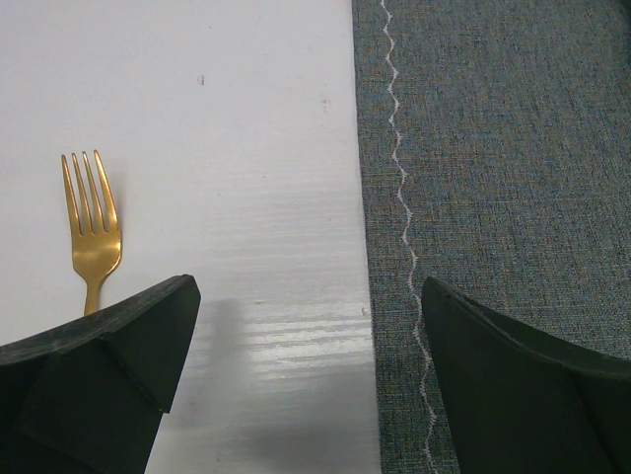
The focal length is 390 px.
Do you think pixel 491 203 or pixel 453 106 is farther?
pixel 453 106

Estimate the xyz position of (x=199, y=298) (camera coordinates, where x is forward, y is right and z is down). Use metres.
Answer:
(0.158, -0.049, 0.024)

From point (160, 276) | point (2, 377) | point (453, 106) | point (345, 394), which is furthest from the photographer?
point (453, 106)

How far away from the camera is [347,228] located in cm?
19.7

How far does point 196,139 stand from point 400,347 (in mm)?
157

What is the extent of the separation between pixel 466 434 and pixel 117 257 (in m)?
0.17

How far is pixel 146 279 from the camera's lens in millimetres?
193

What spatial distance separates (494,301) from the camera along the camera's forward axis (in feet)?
0.59

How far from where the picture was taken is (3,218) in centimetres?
20.7

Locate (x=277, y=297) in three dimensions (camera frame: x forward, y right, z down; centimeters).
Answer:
(18.7, -2.0, 2.7)

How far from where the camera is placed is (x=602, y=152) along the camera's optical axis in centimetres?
20.4

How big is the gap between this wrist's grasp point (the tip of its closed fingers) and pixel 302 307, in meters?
0.04

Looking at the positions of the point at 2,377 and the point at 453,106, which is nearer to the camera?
the point at 2,377

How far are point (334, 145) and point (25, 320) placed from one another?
181mm

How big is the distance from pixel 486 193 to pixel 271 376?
0.14 m

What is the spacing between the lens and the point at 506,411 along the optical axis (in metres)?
0.08

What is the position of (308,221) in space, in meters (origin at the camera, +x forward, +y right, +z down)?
(0.200, -0.006, -0.010)

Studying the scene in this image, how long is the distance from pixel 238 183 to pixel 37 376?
0.496 ft

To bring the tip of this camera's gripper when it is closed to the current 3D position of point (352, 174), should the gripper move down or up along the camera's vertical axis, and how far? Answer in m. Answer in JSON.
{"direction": "up", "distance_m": 0.052}

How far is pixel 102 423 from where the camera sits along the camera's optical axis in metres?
0.09

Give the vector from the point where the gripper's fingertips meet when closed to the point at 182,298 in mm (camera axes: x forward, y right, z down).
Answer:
(-11, -45, 5)

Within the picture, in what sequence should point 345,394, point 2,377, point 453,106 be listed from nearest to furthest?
point 2,377, point 345,394, point 453,106

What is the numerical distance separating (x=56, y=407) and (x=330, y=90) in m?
0.20

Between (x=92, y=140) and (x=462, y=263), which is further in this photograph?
(x=92, y=140)

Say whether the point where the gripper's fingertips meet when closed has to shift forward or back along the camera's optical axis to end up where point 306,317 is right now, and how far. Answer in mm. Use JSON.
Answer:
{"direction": "forward", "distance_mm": 34}

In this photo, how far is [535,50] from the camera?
22.9 cm

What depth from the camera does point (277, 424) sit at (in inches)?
6.63
